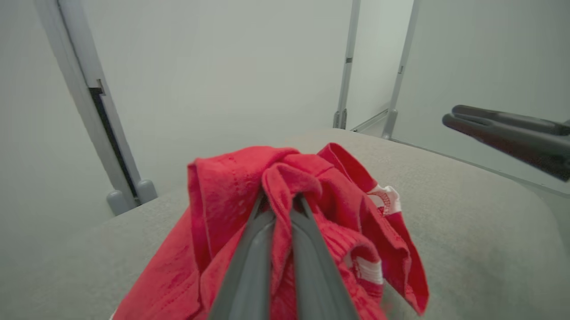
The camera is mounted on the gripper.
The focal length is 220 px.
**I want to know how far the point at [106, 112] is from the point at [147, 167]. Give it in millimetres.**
164 millimetres

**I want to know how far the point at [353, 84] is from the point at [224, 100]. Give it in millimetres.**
749 millimetres

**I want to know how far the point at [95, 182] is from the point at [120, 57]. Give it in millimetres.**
298 millimetres

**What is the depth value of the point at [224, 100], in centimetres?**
67.4 centimetres

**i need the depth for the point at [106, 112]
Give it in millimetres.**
484 millimetres

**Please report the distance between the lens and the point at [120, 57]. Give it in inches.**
18.0 inches

